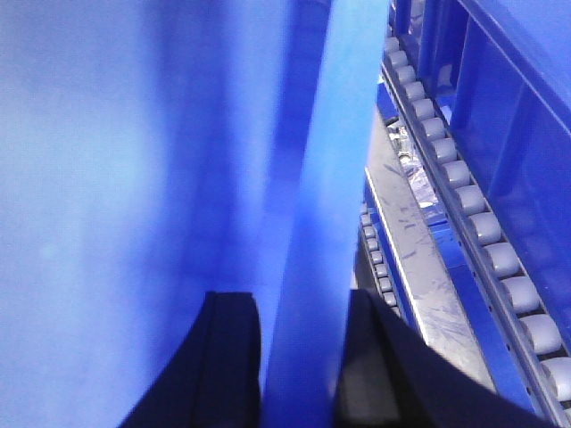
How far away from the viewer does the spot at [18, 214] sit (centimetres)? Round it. 27 centimetres.
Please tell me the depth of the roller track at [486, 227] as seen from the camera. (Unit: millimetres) 416 millimetres.
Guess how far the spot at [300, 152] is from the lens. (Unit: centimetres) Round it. 28 centimetres.
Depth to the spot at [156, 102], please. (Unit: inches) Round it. 11 inches.
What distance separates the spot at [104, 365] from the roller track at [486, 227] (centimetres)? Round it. 34 centimetres.
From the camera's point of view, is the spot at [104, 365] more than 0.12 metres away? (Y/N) Y.
